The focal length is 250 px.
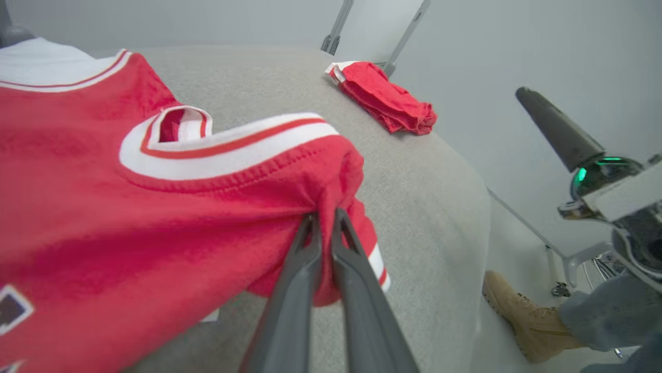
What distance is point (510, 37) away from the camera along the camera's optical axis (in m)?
0.819

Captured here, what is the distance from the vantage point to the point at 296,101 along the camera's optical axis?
1.054 feet

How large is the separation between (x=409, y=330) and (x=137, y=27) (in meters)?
0.694

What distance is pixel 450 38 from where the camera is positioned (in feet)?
3.045

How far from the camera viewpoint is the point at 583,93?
2.488 feet

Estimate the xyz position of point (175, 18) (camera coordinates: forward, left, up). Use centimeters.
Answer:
(54.7, 33.8, 35.2)

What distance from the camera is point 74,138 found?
0.437 ft

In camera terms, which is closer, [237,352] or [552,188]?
[237,352]

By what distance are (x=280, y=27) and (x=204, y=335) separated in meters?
0.879

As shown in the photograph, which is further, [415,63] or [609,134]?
[415,63]

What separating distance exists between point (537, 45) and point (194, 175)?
42.27 inches

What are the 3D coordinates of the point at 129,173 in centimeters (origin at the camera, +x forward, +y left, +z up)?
(12.8, 10.1, 0.3)

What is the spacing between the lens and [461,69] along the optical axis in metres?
0.942

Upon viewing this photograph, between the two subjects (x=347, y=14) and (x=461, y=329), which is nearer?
(x=461, y=329)

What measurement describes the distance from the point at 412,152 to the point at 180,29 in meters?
0.587

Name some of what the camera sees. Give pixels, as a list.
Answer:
- red jersey (103, 207)

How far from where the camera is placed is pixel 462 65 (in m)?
0.934

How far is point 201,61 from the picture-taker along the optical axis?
0.302 m
